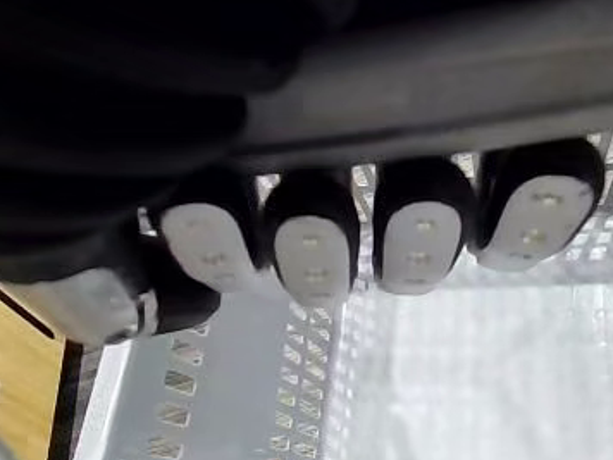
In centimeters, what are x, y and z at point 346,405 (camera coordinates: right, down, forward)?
(2.8, 12.3, 35.1)

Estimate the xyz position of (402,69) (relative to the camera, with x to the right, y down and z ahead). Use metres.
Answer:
(0.011, -0.018, 0.063)

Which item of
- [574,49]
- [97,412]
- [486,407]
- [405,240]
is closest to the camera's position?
[574,49]

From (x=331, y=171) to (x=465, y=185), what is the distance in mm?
19

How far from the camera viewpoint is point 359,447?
33.5 cm

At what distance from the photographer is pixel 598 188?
0.07m

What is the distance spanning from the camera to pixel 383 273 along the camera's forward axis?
8.9cm

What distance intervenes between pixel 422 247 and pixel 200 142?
3.8 centimetres

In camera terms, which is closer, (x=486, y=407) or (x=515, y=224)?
(x=515, y=224)

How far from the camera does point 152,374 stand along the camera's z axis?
0.21m

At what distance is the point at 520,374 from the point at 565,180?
11.29 inches

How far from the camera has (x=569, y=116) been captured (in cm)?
6.2

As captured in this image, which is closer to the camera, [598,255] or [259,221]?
[259,221]

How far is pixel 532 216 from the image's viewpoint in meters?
0.08

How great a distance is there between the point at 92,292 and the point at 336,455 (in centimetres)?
29.7

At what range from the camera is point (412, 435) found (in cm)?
32.6

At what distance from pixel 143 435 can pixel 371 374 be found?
0.19 meters

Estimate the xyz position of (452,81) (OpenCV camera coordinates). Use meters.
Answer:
(0.017, -0.017, 0.062)

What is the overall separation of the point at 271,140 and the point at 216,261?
0.03m

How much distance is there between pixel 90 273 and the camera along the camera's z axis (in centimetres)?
8.0

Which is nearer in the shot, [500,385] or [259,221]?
[259,221]

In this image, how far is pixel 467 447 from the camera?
0.31 m

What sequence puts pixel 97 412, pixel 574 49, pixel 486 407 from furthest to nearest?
1. pixel 486 407
2. pixel 97 412
3. pixel 574 49
